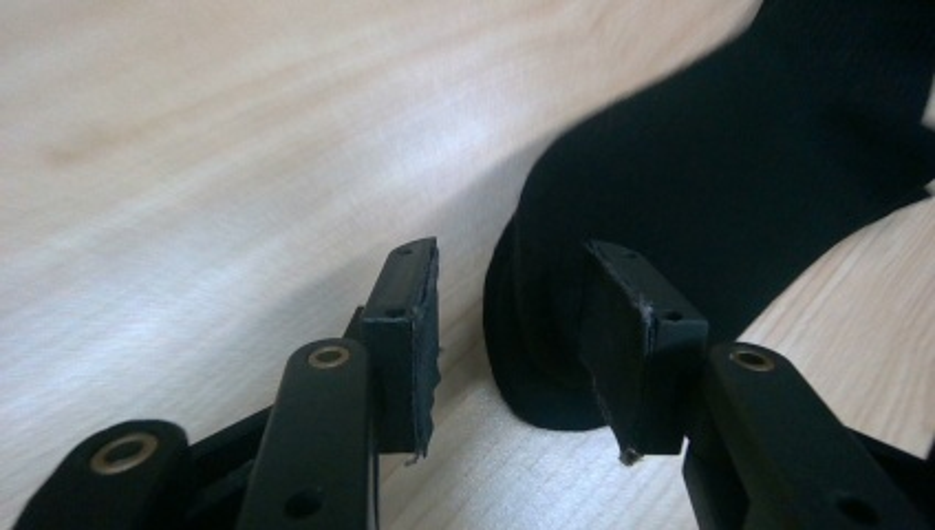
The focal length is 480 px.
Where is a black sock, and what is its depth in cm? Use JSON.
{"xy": [731, 168], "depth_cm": 16.7}
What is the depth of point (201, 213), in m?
0.129
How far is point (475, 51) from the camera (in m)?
0.164
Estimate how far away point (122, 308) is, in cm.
11.8
